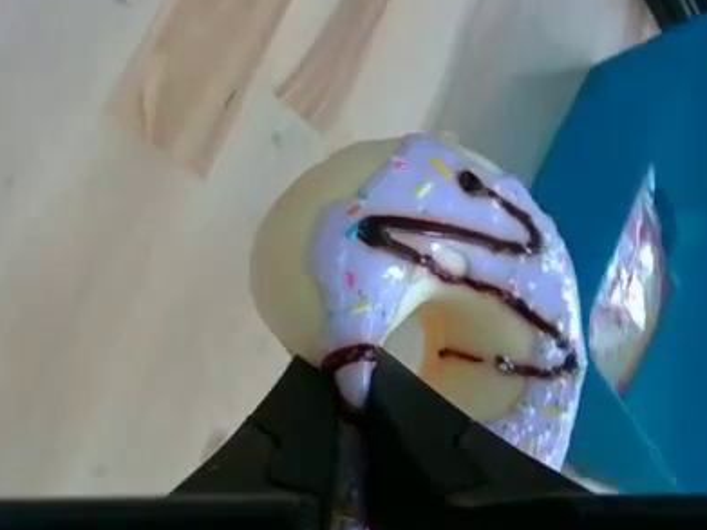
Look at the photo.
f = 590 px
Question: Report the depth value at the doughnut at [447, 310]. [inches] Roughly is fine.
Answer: 5 inches.

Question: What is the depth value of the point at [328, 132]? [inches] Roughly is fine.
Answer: 10 inches.

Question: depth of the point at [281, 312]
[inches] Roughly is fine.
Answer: 4 inches.

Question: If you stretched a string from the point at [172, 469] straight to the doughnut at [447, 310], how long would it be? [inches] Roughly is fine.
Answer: 5 inches.

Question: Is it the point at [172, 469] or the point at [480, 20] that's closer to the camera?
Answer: The point at [172, 469].

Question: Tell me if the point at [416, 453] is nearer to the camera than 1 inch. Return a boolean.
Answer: False

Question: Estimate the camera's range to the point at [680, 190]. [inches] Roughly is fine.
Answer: 19 inches.

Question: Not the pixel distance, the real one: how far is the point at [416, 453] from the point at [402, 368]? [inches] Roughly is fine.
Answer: 1 inch.

